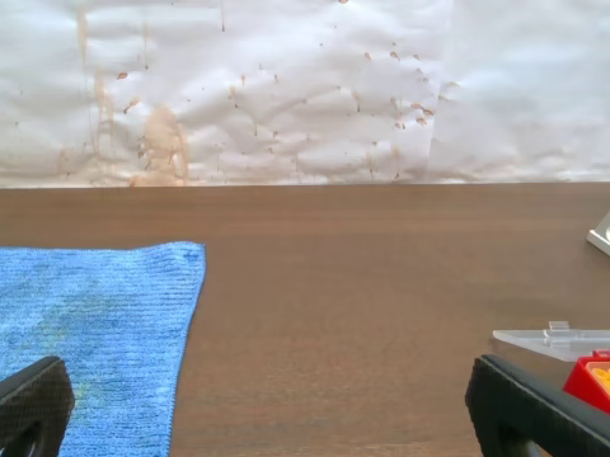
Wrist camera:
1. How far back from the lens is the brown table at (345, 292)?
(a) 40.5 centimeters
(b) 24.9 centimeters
(a)
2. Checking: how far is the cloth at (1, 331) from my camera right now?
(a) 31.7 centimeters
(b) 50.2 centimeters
(a)
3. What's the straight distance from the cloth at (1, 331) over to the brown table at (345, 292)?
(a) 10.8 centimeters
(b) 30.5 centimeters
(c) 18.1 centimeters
(b)
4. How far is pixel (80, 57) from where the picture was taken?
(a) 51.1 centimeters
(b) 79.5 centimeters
(a)
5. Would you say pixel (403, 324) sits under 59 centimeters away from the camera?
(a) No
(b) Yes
(b)
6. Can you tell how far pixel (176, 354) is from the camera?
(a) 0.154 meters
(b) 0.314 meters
(b)
